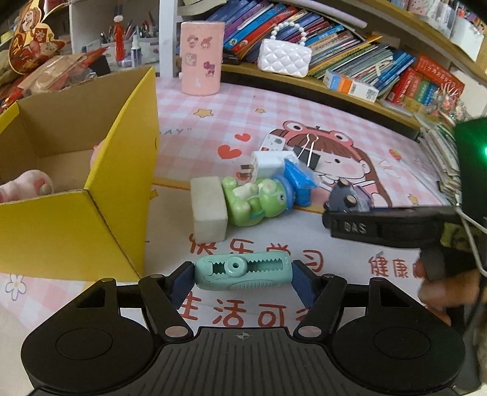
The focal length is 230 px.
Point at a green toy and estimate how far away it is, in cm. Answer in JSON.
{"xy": [251, 202], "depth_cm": 21.3}
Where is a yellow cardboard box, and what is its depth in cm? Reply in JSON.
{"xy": [85, 231], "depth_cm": 11.5}
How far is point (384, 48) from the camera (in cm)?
41.2
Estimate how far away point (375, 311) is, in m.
0.064
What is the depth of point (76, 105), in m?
0.228
